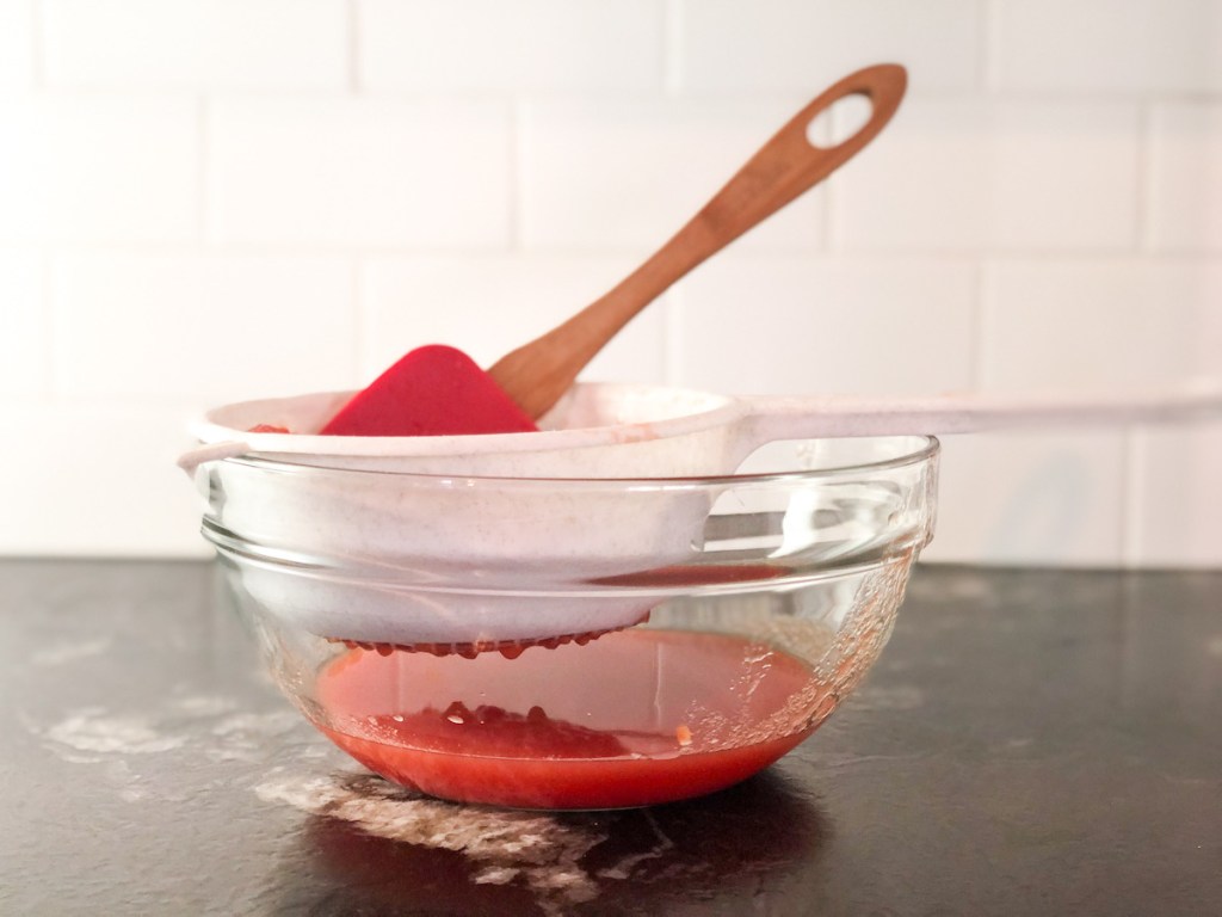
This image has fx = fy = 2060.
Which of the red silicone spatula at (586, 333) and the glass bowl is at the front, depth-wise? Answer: glass bowl
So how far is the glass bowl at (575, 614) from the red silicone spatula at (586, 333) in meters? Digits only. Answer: 0.129
